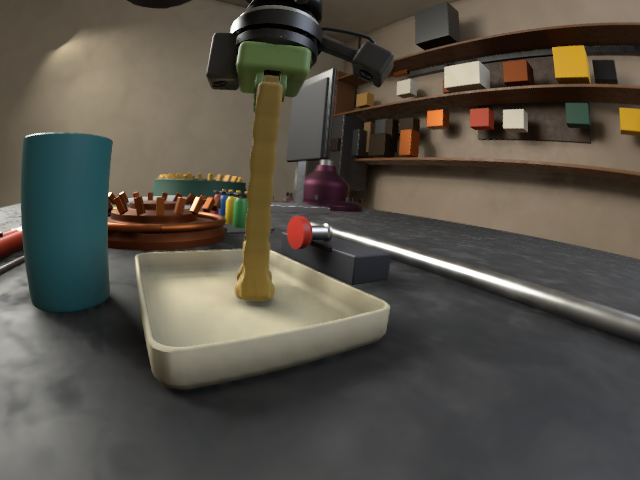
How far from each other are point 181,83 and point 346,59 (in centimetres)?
286.5

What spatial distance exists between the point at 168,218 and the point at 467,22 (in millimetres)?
2877

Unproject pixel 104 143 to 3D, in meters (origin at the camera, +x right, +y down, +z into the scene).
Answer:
(-0.136, -0.061, 0.154)

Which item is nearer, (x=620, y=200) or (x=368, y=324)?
(x=368, y=324)

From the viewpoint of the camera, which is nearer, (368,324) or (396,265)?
(368,324)

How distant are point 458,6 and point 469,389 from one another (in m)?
3.131

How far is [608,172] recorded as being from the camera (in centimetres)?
113.9

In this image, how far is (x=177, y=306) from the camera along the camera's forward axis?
7.07 inches

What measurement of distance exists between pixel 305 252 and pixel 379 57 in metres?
0.217

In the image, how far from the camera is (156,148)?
2.393 m

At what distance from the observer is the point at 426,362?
0.147m

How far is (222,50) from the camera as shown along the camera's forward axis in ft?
0.566

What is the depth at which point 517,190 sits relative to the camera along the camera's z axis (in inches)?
73.32

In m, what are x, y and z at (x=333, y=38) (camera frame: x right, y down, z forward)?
(0.165, -2.469, 3.198)

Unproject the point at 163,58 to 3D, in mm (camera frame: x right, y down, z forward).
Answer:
(-1440, -1670, 2222)

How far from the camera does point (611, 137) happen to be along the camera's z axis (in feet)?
4.062

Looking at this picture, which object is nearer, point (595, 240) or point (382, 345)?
point (382, 345)

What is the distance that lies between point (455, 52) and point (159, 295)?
2.630 meters

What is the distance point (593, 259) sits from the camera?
593 millimetres

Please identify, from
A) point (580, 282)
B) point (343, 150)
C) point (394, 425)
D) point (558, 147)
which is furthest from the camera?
point (343, 150)

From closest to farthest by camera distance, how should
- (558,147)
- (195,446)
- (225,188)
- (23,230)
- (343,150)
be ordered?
(195,446)
(23,230)
(225,188)
(558,147)
(343,150)

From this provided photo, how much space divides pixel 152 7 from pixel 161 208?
9.17 inches

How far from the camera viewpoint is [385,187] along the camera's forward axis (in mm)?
2939
